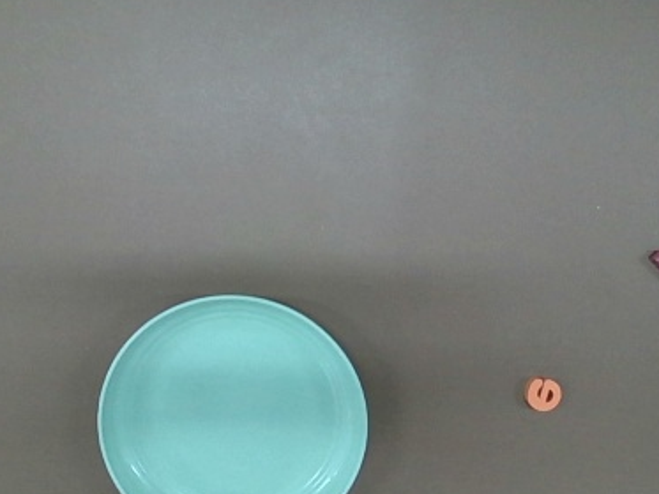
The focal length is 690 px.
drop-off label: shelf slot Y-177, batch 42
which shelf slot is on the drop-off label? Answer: slot Y-177
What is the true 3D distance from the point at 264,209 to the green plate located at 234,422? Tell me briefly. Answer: Just about 16.3cm.
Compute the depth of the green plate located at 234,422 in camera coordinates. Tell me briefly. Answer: The depth is 51.2cm.
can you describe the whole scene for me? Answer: a plain grey surface seen from above, mostly bare. an empty turquoise plate sits toward the lower left, cut off by the bottom edge, and a small orange piece shaped like a number or letter lies at the lower right. a bit of something dark reddish just pokes in at the right edge.
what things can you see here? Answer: a turquoise plate, a small orange number- or letter-shaped piece, and the tip of a dark reddish object on a grey surface.
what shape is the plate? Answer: round
